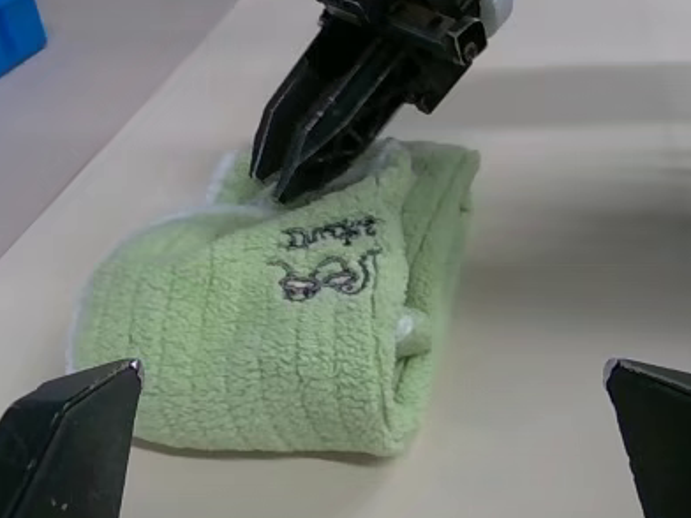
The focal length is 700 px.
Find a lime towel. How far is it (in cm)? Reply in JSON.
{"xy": [286, 328], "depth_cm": 22.9}
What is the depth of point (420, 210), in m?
0.279
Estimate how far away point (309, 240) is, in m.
0.251
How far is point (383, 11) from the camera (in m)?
0.250
